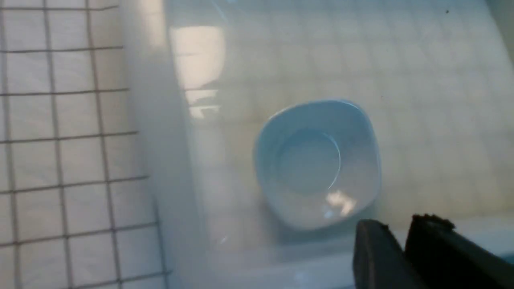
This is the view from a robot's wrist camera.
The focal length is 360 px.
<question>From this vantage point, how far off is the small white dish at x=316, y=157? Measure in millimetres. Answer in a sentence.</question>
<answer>The small white dish at x=316, y=157 lies at roughly 368 millimetres from the camera.</answer>
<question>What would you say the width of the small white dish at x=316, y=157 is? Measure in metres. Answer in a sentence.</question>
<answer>In reality, the small white dish at x=316, y=157 is 0.124 metres wide.</answer>
